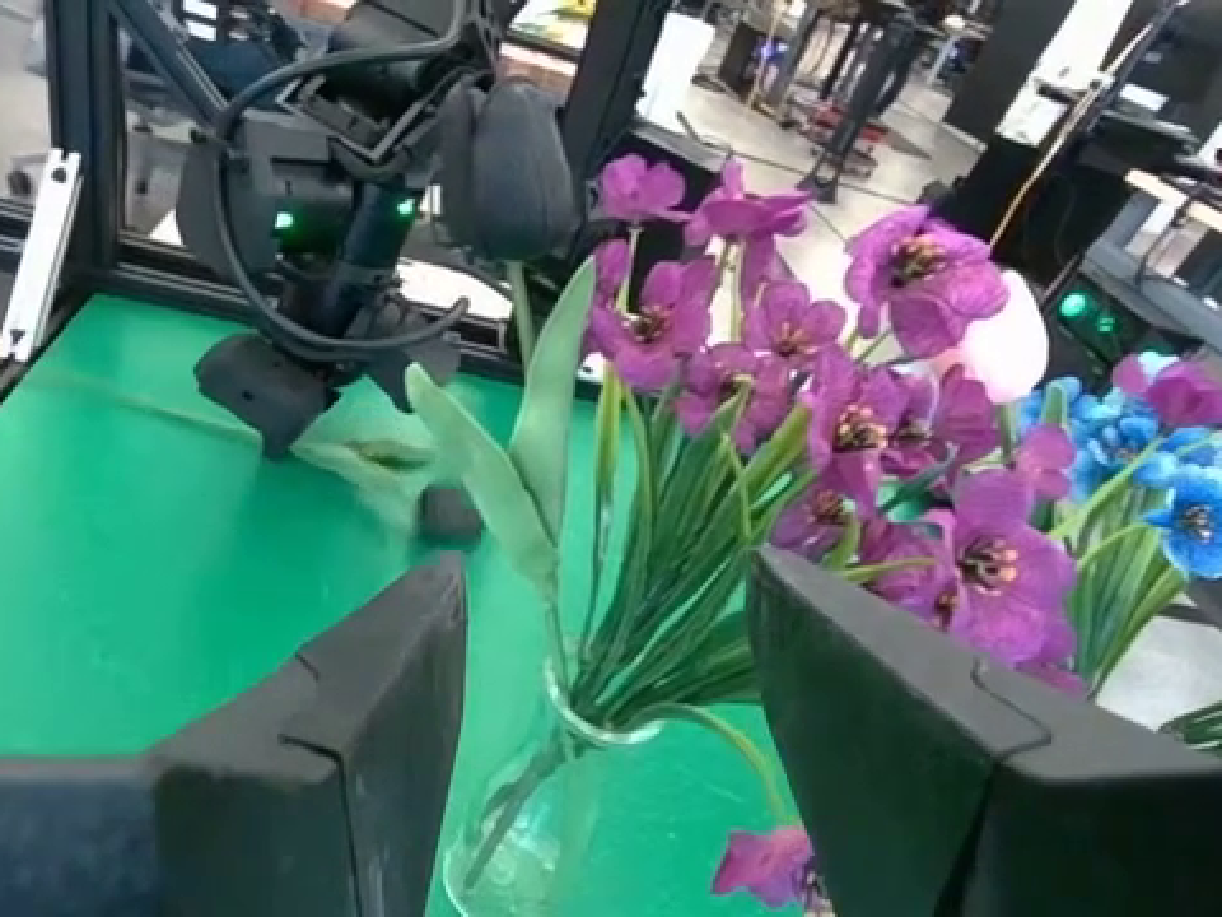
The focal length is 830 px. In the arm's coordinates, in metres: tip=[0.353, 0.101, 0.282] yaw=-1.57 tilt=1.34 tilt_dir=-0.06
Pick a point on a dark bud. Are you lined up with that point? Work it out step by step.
Dark bud: pixel (449, 513)
Spot straight below the gripper: below the picture
Offset right in the picture ≈ 0.011 m
Offset up in the picture ≈ 0.331 m
Picture right, in the arm's axes = (cos(yaw), sin(yaw)) = (cos(-1.57), sin(-1.57)) = (0.001, -1.000)
Picture up, in the arm's axes = (-sin(yaw), cos(yaw)) = (1.000, 0.001)
Move = offset right × picture right + offset up × picture up = 0.011 × (0.001, -1.000) + 0.331 × (1.000, 0.001) = (0.331, -0.011) m
Goal = tip + move = (0.353, 0.101) + (0.331, -0.011) = (0.684, 0.090) m
Distance to move = √(0.331² + (-0.011)²) = 0.331 m
Lined up (within 0.02 m)? 0.331 ≥ 0.02, so no
